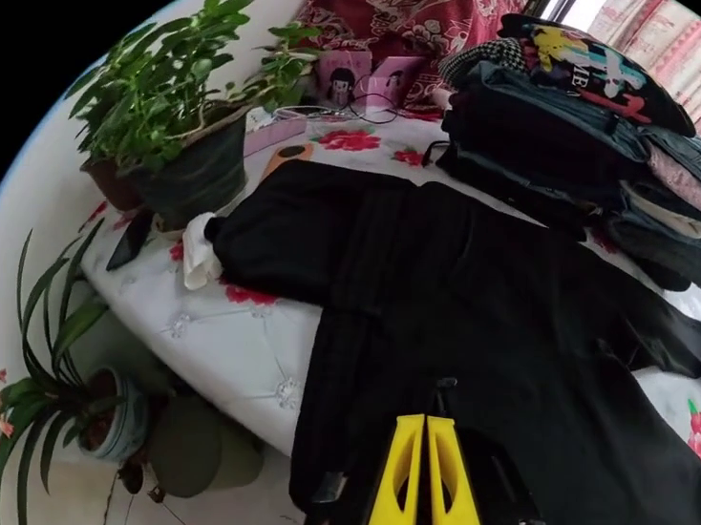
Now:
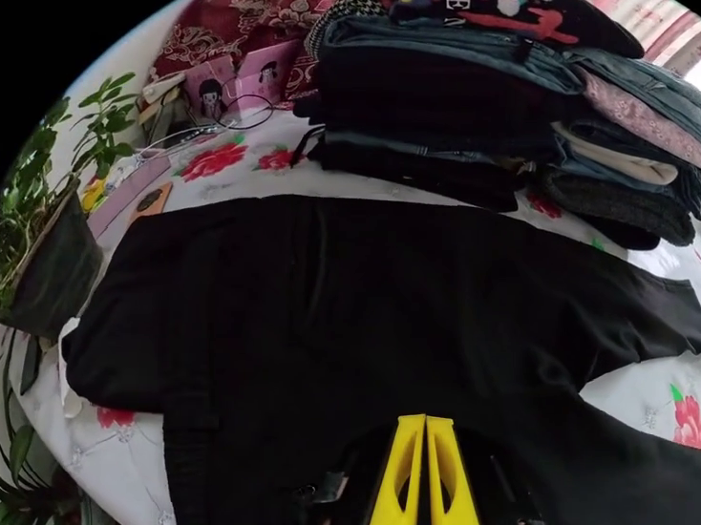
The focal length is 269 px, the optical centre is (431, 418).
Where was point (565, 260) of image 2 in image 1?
[618, 284]
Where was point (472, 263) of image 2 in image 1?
[558, 270]
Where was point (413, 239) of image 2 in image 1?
[521, 243]
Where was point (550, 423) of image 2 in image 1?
[605, 383]
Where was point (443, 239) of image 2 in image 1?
[540, 248]
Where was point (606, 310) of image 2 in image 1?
[644, 326]
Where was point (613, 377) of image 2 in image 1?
[645, 374]
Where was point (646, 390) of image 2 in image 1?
[668, 394]
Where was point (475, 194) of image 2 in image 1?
[556, 222]
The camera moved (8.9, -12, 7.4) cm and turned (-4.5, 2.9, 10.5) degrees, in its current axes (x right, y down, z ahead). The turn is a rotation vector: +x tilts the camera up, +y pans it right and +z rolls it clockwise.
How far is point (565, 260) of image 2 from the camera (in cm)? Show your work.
Match in image 1: (618, 284)
Lens distortion: too large to triangulate
Depth ≈ 32.9 cm
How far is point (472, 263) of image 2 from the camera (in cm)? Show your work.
Match in image 1: (558, 270)
Lens distortion: too large to triangulate
Depth ≈ 28.0 cm
